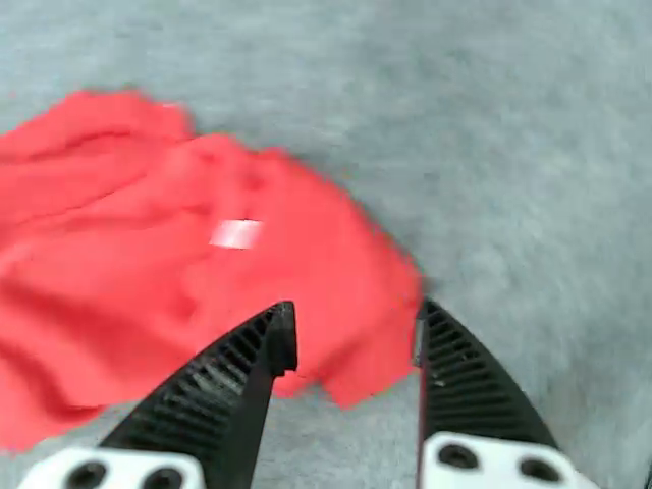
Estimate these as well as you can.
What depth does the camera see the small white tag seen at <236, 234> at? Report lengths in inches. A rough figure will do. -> Estimated at 10 in.
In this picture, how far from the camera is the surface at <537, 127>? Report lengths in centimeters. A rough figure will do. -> Estimated at 28 cm.
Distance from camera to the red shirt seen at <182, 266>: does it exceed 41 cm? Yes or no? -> No.
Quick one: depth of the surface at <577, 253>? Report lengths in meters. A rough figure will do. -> 0.29 m from the camera.
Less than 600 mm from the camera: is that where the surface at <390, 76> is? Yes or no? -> Yes.
